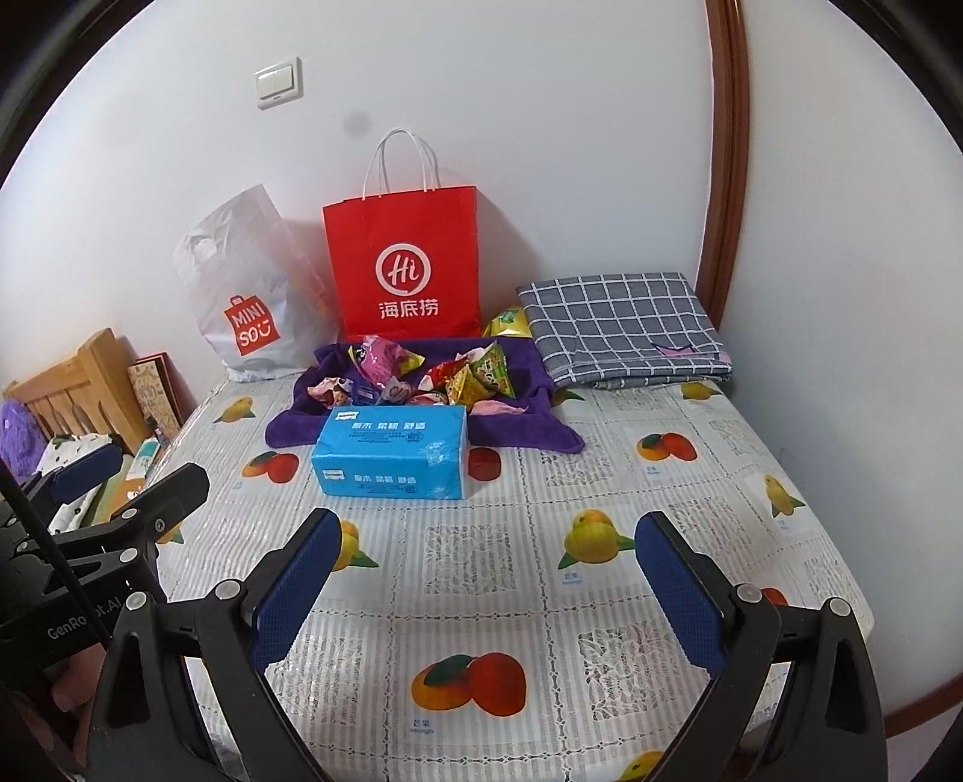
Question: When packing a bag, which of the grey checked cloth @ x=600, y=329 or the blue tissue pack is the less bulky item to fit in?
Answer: the blue tissue pack

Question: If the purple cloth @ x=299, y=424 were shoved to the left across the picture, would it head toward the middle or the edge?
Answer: the edge

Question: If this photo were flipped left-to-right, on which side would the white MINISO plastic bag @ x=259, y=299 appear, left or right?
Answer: right

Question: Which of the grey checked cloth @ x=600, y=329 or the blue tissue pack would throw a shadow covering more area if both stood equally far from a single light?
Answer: the grey checked cloth

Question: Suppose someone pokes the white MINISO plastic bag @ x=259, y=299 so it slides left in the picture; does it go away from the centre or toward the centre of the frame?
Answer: away from the centre

